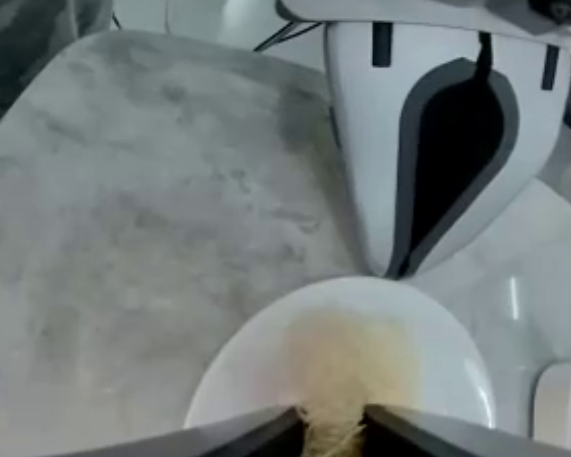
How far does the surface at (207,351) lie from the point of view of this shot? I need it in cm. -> 11.9
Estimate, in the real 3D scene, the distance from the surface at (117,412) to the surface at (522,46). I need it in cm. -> 18.7
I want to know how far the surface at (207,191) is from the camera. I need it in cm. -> 14.3
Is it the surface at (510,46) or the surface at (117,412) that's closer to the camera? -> surface at (510,46)
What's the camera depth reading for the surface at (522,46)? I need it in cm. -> 7.0
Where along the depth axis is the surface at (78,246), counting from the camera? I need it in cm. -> 12.0
